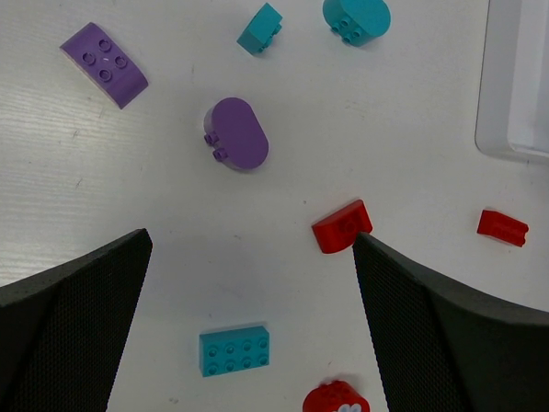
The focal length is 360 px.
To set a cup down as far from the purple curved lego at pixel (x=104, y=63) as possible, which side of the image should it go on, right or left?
right
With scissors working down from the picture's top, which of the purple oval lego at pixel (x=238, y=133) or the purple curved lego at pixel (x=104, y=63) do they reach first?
the purple curved lego
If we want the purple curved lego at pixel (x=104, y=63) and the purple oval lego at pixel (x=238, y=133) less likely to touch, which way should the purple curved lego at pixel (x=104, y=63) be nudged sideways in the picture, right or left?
left
